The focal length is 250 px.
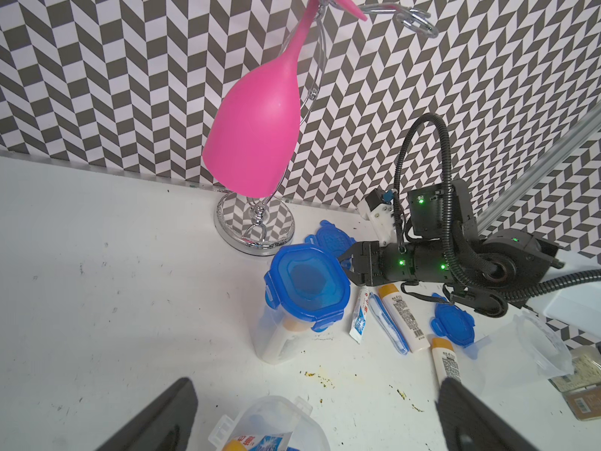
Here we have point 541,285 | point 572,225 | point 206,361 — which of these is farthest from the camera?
point 572,225

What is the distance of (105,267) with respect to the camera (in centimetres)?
33.7

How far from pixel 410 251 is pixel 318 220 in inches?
9.50

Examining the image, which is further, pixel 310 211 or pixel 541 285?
pixel 310 211

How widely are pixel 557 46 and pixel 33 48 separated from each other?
849 mm

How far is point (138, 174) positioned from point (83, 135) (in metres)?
0.089

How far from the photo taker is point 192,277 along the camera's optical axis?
0.368m

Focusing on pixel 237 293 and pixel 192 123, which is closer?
pixel 237 293

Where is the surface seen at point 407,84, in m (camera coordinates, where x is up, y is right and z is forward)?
(0.242, 0.198, 0.479)

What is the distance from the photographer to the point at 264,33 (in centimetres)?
38.8

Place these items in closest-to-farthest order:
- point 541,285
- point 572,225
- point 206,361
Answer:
point 541,285 → point 206,361 → point 572,225

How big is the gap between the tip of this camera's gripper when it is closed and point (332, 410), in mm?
279

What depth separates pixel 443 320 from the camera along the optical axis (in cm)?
47.3

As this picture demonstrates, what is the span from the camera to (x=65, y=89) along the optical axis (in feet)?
1.251

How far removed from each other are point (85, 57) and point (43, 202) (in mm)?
195

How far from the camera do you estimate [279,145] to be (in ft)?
0.808

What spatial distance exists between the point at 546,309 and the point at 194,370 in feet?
1.243

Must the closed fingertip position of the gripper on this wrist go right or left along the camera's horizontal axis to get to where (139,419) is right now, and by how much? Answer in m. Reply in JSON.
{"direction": "left", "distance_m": 0.046}

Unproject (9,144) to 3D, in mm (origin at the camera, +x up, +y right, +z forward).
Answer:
(116, -449, 411)

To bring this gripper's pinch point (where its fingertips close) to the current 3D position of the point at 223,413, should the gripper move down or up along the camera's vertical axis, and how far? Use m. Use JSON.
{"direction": "down", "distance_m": 0.141}

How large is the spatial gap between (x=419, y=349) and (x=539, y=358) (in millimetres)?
147

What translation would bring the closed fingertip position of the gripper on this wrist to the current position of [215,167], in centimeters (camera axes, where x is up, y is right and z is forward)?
(10.9, -8.6, 16.5)

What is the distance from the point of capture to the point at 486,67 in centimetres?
48.9

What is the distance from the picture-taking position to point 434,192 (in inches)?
12.06

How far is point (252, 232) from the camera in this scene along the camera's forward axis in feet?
1.457

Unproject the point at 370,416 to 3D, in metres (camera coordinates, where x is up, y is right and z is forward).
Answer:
(-0.240, 0.094, 0.323)

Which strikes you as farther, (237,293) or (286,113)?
(237,293)
